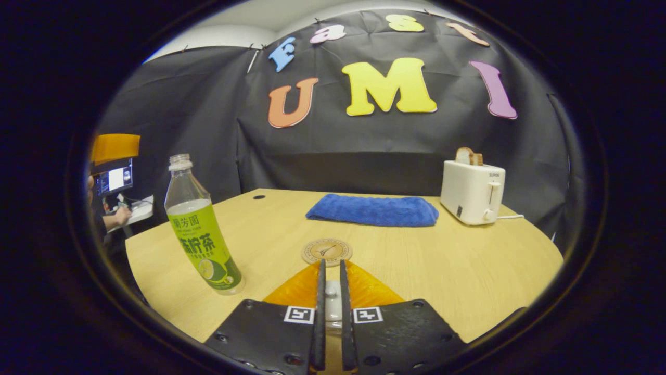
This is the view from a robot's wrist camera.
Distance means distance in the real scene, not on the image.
What distance is there between the spot at (406, 97) and the spot at (236, 235)?

~73 cm.

Tell me how far into the scene the spot at (287, 81) sits, measured from the camera.

~66 cm.

What is the depth separation between the spot at (406, 97) and the spot at (237, 195), the farther of the two?

~50 cm.

